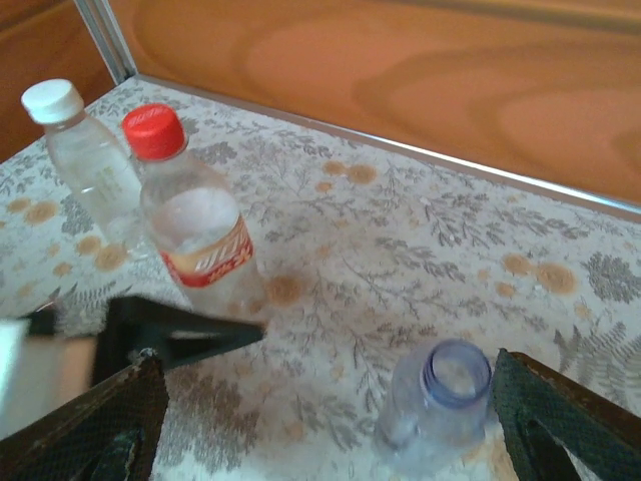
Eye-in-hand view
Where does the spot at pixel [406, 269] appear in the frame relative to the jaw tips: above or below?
Above
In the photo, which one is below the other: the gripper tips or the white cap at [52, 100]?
The gripper tips
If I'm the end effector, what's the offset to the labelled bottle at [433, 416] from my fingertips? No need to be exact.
5 centimeters to the right, 8 centimeters down, 6 centimeters forward
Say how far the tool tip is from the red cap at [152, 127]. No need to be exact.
Roughly 17 centimeters
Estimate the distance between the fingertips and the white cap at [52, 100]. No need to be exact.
Roughly 34 centimeters
